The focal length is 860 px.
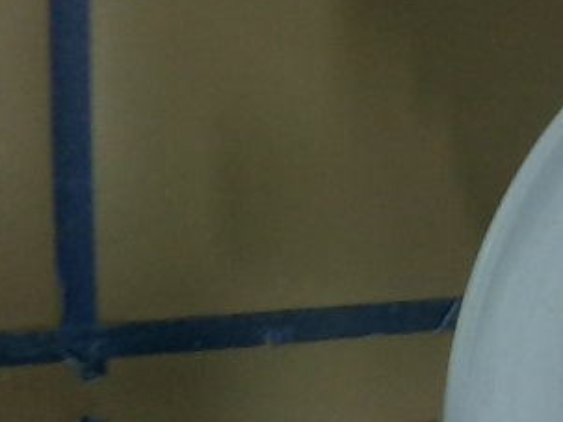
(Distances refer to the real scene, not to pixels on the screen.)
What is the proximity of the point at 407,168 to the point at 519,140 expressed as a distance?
0.114ft

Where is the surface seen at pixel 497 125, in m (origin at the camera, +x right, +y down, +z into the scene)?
(0.063, -0.025, 0.245)

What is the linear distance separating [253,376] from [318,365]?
1.9 cm

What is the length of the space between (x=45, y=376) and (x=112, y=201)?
0.051 meters

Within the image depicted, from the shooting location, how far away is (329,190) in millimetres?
243

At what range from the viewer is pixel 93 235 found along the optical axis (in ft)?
0.776

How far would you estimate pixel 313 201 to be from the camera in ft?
0.798

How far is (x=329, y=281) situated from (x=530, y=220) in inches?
3.38

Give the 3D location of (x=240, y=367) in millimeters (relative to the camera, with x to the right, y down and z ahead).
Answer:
(-11, 45, 252)

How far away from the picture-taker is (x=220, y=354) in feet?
0.819

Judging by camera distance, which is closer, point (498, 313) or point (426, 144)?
point (498, 313)

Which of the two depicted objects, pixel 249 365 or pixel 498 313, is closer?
pixel 498 313

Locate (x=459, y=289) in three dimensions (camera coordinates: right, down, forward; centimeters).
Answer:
(5.3, 2.4, 25.6)

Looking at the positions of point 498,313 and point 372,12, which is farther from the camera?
point 372,12

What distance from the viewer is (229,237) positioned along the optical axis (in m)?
0.242

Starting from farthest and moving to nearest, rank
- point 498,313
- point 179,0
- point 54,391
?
point 54,391 > point 179,0 > point 498,313

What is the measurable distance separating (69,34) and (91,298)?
70 millimetres

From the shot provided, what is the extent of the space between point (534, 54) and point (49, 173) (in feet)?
0.452

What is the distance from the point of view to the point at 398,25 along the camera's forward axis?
23.5cm

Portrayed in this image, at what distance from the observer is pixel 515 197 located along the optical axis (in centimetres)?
16.8

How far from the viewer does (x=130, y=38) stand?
8.89 inches

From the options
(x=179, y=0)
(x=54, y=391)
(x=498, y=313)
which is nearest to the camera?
(x=498, y=313)

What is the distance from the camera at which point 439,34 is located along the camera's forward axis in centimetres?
23.7
